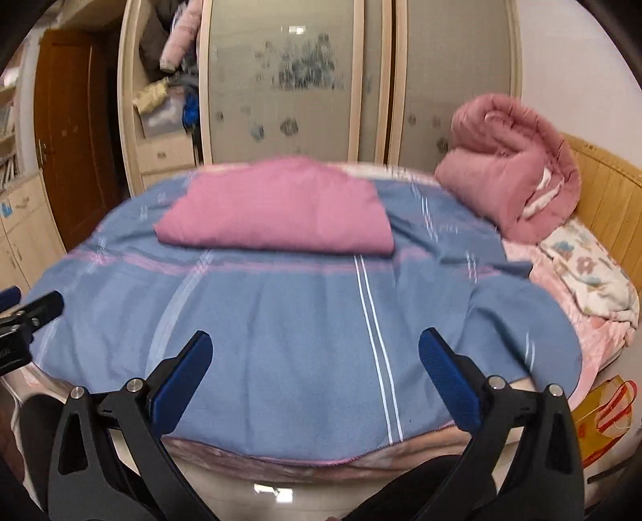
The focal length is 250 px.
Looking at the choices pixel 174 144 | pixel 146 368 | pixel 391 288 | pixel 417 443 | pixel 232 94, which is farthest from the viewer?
pixel 174 144

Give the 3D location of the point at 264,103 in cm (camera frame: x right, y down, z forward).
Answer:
(-26.5, -78.3, 102.9)

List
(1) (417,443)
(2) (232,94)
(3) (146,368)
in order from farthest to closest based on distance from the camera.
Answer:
(2) (232,94) → (3) (146,368) → (1) (417,443)

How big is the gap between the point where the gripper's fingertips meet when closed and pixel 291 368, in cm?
19.5

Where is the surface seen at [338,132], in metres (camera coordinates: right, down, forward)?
(0.106, -0.652, 1.122)

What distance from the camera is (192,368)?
0.289ft

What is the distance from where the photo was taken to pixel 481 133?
0.678m

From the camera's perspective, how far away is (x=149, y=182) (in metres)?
1.267

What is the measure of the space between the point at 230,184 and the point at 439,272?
540mm

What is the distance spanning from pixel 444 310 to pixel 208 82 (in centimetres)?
137.5

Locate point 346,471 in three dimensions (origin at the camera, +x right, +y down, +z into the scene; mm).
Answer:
(40, 286, 243)

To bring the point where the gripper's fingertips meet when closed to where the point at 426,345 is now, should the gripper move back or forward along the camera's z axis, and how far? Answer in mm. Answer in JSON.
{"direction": "back", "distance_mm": 24}

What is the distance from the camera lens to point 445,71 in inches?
34.68

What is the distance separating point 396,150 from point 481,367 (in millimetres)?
1179

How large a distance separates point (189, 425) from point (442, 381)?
299 mm

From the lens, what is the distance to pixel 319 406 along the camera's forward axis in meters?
0.258

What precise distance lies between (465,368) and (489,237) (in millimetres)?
695

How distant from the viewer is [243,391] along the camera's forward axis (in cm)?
26.6

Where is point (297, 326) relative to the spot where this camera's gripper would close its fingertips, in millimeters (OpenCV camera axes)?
(-30, 57, 219)

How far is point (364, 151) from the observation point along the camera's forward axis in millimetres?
1204

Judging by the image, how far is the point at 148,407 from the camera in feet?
0.183

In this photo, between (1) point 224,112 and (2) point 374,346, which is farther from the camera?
(1) point 224,112

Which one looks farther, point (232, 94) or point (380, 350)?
point (232, 94)

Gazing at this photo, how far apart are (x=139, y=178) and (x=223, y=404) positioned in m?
1.598

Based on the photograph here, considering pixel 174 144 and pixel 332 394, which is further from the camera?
pixel 174 144

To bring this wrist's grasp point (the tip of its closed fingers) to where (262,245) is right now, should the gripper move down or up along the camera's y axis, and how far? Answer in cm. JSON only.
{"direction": "up", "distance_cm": 6.8}

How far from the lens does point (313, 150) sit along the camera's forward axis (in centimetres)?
118.2
